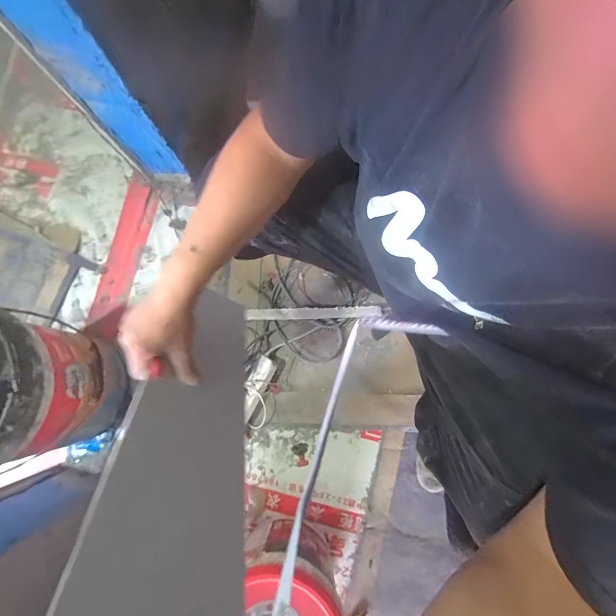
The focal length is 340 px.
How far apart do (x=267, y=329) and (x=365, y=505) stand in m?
0.507

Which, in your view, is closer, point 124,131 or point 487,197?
point 487,197

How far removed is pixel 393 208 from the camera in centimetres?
30.8

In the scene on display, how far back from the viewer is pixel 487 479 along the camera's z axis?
0.399 m

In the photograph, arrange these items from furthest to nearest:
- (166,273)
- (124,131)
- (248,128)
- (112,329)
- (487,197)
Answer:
1. (112,329)
2. (124,131)
3. (166,273)
4. (248,128)
5. (487,197)

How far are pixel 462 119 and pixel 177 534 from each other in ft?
1.434

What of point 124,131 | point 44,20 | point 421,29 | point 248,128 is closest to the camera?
point 421,29

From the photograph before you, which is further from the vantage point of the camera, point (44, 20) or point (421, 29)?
point (44, 20)

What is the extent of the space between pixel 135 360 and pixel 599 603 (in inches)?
19.20

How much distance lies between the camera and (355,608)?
79.2cm

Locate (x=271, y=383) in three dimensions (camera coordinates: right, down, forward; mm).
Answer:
(-93, 197, 878)

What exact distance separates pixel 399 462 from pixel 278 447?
1.019ft

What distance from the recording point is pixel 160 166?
86.5 cm

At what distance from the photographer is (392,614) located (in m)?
0.790

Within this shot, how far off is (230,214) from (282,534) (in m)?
0.734

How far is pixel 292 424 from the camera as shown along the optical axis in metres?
0.875

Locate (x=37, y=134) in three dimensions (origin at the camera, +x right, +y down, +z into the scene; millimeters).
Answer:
(-833, -535, 1070)

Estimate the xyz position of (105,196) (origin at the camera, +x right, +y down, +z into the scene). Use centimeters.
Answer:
(-59.2, -32.7, 101.0)

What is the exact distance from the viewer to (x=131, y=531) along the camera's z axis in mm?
340

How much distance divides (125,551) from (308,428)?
0.580m

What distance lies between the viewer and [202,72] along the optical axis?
823 mm

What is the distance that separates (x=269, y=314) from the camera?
888mm

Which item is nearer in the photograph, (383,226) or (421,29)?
(421,29)
